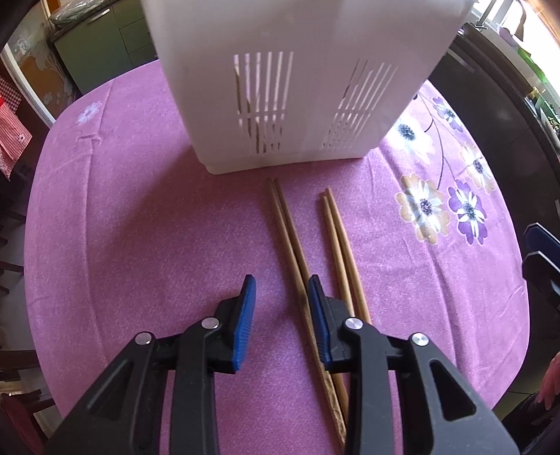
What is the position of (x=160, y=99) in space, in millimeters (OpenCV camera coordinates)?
(-126, -134, 179)

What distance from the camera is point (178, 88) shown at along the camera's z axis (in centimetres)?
7.5

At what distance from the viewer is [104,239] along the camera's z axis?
0.438 ft

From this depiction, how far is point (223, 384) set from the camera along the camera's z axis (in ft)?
0.37

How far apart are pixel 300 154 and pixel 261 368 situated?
0.476 ft

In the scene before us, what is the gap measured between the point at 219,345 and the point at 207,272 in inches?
2.76

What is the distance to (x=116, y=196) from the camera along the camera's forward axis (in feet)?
0.47

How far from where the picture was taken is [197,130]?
10.4 centimetres

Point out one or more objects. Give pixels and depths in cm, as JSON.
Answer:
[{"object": "white slotted utensil holder", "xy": [301, 81], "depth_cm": 8.5}]

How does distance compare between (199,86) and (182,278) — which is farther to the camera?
(182,278)

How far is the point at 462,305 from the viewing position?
14.0cm

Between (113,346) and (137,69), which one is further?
(137,69)

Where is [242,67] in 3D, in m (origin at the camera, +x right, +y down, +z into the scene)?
(-0.015, -0.065, 0.072)

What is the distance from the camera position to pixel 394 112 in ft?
0.37

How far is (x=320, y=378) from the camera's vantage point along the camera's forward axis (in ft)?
0.39

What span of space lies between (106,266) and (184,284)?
69 mm

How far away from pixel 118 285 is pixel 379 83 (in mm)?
207

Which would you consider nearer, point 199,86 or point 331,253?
point 199,86
